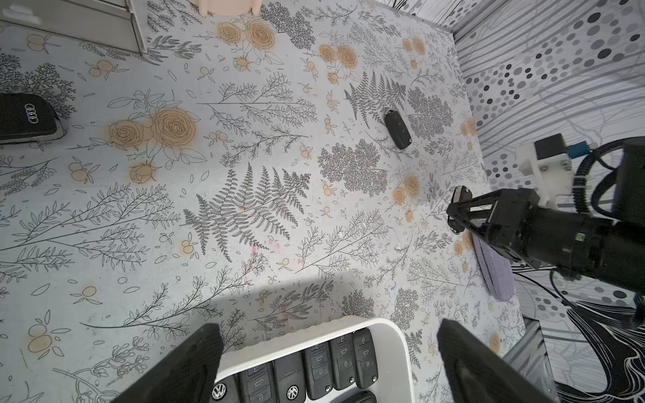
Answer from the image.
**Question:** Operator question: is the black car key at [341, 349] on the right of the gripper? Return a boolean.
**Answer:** true

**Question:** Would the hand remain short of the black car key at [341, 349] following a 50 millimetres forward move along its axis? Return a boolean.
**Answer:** true

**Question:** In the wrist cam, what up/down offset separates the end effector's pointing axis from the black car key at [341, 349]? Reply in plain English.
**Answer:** 193 millimetres down in the wrist view.

